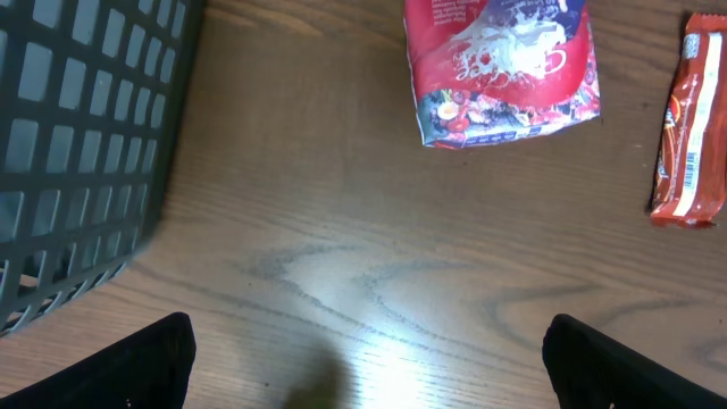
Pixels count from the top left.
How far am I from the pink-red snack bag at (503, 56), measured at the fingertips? Something like 24.0 centimeters.
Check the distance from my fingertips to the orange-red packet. Approximately 36.1 centimeters.
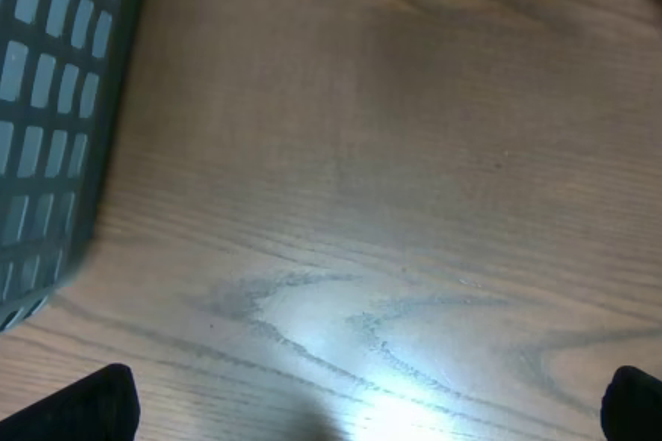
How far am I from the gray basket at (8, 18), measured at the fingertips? Something like 22.7 centimeters.
